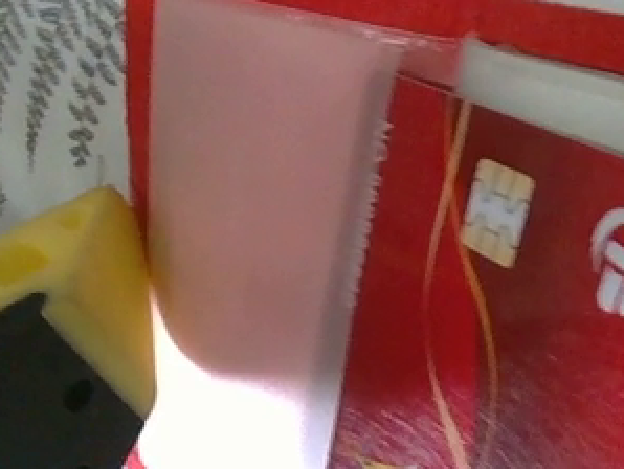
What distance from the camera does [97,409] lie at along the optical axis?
13.8 cm

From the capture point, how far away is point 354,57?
11.4 cm

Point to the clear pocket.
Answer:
[241, 250]

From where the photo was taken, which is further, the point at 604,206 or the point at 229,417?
the point at 229,417

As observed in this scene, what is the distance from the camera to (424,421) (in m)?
0.108

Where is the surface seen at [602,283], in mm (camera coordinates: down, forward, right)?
(5, 86, 31)

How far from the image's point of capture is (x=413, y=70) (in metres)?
0.107

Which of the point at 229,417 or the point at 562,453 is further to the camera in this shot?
the point at 229,417

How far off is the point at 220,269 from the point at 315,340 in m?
0.026

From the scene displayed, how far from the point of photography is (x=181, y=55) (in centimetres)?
14.4

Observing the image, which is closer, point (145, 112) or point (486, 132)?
point (486, 132)

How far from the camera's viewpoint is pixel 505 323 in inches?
3.78

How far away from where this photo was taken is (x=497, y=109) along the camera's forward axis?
0.097 m

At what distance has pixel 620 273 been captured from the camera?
8.4cm

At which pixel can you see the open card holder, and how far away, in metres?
(616,30), 0.090 metres

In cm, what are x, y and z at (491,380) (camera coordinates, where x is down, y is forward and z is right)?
(1.8, 9.9, 2.2)

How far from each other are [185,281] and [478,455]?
0.070 meters

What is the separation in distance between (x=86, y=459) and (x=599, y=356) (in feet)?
0.302

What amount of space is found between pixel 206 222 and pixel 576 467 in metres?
0.078
